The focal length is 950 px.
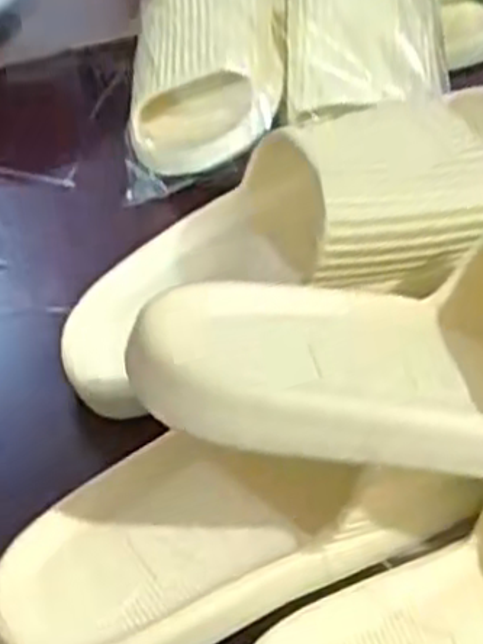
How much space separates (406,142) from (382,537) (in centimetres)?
18.9

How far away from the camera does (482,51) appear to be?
0.79m

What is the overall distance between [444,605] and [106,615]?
0.13 metres

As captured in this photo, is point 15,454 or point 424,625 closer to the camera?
point 424,625

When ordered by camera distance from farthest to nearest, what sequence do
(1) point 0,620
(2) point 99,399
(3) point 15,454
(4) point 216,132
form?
(3) point 15,454
(4) point 216,132
(2) point 99,399
(1) point 0,620

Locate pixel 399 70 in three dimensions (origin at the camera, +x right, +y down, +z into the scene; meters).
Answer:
(0.105, -0.166, 0.651)

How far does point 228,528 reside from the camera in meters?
0.38

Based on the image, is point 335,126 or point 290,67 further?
point 290,67

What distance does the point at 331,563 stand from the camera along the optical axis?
1.177ft

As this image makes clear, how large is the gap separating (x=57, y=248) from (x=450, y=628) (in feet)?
1.24

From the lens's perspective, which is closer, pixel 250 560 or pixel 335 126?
pixel 250 560

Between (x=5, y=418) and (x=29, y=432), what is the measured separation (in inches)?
1.03

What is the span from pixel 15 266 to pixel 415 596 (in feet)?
1.23

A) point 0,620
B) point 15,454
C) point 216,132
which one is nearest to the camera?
point 0,620

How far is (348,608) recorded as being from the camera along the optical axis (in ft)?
1.14

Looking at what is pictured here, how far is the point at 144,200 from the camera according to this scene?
0.62 metres

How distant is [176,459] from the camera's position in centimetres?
39.7

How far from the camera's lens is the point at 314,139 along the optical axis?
0.47 meters

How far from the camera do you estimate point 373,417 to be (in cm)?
29.2

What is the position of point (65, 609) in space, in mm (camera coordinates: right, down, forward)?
(-66, 108, 348)

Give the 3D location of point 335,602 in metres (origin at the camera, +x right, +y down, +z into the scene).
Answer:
(0.035, 0.105, 0.351)

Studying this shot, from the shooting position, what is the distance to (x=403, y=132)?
1.496 ft

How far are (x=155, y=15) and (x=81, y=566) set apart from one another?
45.6 cm
